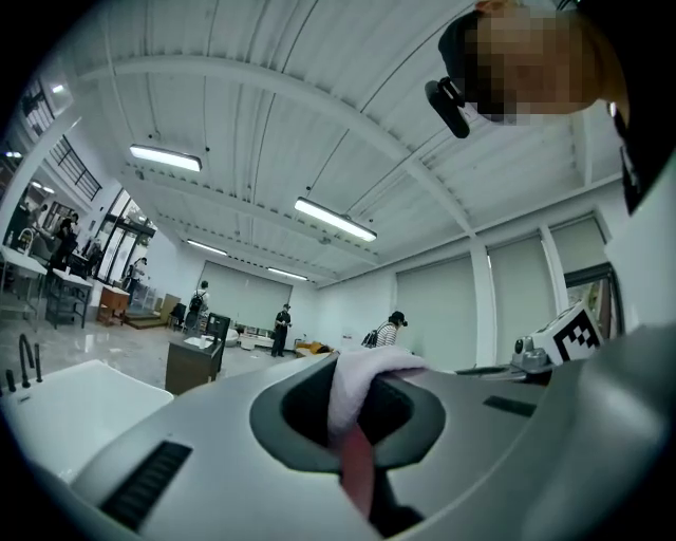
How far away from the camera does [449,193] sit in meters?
1.567

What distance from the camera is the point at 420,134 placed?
108.8 centimetres

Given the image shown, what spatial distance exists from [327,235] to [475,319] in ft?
8.921

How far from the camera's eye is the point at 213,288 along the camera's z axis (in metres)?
4.227

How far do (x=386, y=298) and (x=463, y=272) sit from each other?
1.536m

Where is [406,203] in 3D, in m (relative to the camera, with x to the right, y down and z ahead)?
(0.848, -0.907, 1.915)

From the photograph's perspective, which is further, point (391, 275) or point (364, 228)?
point (391, 275)

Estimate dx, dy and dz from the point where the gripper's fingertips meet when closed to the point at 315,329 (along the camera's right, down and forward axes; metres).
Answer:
(-0.912, 1.921, 5.239)

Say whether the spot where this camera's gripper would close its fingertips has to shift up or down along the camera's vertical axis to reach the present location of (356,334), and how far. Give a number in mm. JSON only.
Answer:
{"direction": "down", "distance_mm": 1389}

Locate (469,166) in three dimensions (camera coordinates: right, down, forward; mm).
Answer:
(1321, -1097, 1203)

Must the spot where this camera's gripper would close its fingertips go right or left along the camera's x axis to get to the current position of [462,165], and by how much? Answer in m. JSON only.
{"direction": "right", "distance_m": 1.234}

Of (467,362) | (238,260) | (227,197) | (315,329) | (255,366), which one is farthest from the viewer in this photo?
(315,329)

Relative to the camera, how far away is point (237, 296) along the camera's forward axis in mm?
4550

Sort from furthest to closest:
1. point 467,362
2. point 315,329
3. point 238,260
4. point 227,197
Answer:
point 315,329, point 238,260, point 227,197, point 467,362

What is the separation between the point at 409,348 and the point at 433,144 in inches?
113.64

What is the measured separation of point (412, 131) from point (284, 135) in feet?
4.011

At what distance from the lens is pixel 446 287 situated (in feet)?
7.546

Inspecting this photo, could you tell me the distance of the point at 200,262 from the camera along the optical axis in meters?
4.036

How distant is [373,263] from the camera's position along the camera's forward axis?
3314 millimetres

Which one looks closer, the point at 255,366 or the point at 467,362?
the point at 467,362

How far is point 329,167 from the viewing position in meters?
1.602

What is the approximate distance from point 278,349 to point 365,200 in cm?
459.2

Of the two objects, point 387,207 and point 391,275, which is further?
point 391,275

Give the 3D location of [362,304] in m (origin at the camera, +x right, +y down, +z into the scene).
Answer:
(0.512, 0.771, 3.738)

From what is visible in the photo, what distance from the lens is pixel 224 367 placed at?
2475mm

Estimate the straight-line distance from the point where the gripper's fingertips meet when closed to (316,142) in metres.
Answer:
1.842

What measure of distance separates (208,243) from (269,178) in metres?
3.088
